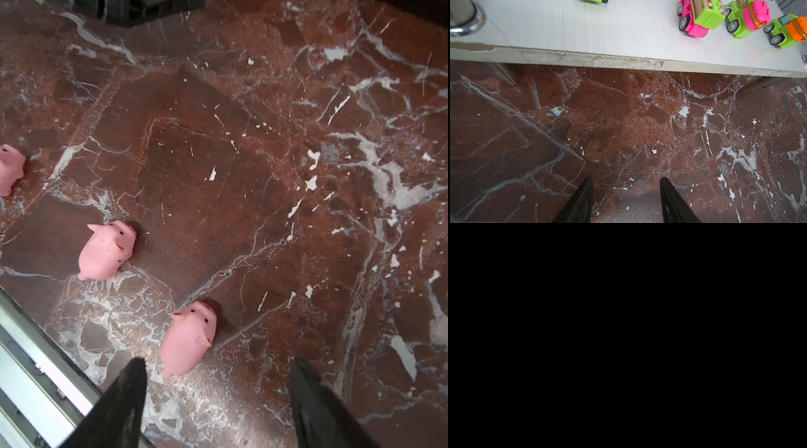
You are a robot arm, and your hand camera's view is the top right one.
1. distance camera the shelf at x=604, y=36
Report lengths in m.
0.111
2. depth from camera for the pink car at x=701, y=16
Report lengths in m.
0.121
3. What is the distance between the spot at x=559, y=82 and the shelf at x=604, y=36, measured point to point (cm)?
8.0
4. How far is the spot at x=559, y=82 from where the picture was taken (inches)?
6.1
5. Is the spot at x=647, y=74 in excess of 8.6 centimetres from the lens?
yes
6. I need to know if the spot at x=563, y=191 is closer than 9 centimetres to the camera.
no
